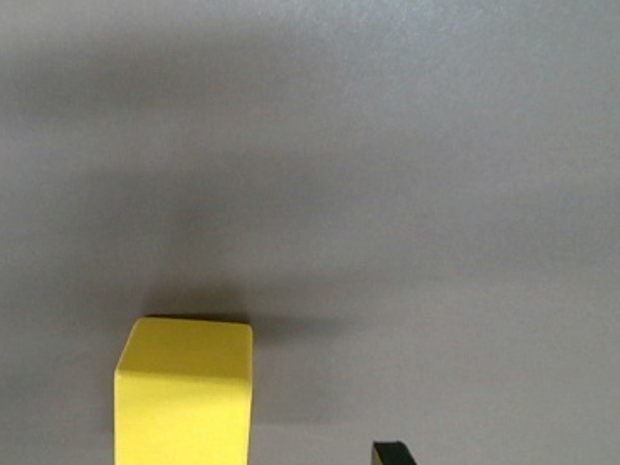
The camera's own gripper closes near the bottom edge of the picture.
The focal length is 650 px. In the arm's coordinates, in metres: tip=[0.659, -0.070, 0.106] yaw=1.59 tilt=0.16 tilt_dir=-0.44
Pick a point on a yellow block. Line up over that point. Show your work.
Yellow block: at (183, 371)
Spot straight below the gripper: (214, 294)
Gap right in the picture ≈ -0.008 m
Gap up in the picture ≈ -0.013 m
Picture right, in the arm's axes = (cos(yaw), sin(yaw)) = (cos(1.59), sin(1.59)) = (-0.019, 1.000)
Picture up, in the arm's axes = (-sin(yaw), cos(yaw)) = (-1.000, -0.019)
Move = gap right × picture right + gap up × picture up = -0.008 × (-0.019, 1.000) + (-0.013) × (-1.000, -0.019) = (0.013, -0.008) m
Goal = tip + move = (0.659, -0.070) + (0.013, -0.008) = (0.672, -0.078) m
Length of the move = √(0.013² + (-0.008)²) = 0.015 m
Already lined up (within 0.02 m)? 0.015 < 0.02, so yes
